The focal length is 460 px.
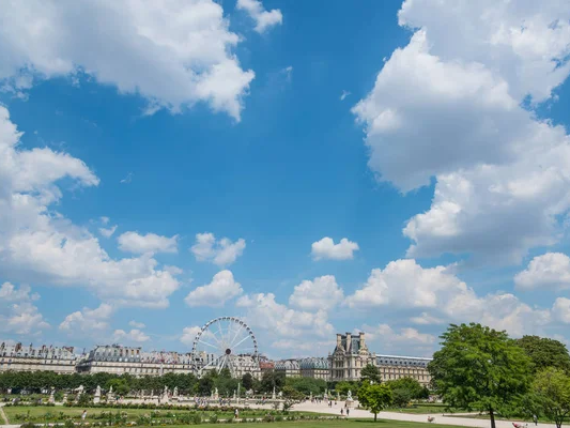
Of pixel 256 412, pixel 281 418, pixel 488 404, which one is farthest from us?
pixel 256 412

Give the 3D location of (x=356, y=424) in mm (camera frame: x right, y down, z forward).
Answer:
(7327, 21395, 47038)

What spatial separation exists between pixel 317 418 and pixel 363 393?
6.31 metres

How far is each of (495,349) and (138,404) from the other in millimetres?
52305

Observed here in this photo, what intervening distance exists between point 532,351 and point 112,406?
64.7m

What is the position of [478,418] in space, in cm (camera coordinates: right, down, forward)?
(2570, 2713, 6073)

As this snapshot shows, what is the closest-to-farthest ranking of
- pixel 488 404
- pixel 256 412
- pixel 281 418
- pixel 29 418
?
pixel 488 404 → pixel 29 418 → pixel 281 418 → pixel 256 412

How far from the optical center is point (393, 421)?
53171 millimetres

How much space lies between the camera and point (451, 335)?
3629 cm

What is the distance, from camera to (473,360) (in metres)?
32.8

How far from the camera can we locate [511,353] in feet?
108

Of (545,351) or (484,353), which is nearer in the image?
(484,353)

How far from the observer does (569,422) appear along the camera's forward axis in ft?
172

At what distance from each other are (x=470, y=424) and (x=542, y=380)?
1263 cm

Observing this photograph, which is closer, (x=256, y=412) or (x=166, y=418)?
(x=166, y=418)

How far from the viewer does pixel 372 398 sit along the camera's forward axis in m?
53.0

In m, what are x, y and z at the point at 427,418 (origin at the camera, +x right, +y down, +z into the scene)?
(18.02, 25.87, 58.11)

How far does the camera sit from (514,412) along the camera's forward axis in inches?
1253

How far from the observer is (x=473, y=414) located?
71.6m

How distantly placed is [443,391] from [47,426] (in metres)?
30.7

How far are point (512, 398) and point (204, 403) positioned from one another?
57030 millimetres

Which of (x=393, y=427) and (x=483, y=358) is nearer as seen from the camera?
(x=483, y=358)

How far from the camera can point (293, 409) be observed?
250ft
